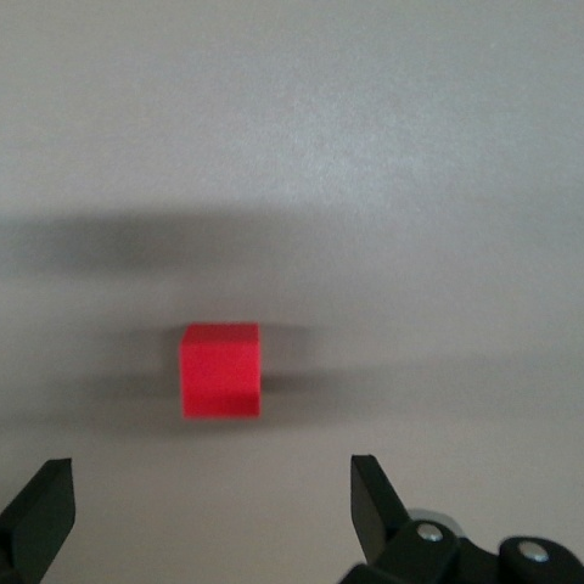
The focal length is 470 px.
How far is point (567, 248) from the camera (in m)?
0.219
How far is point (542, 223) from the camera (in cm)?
21.7
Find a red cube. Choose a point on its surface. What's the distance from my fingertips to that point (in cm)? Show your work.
Where the fingertips would meet: pixel (212, 465), depth ≈ 16.4 cm
Red cube: pixel (220, 353), depth ≈ 19.7 cm
Ahead = object depth - fingertip depth = 19.7 - 16.4 = 3.3 cm
Right of the fingertips ≈ 0.1 cm
Down from the fingertips ≈ -3.5 cm
Straight-line distance = √(ahead² + right² + down²) = √(3.3² + 0.1² + (-3.5)²) = 4.8 cm
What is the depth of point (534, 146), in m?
0.210
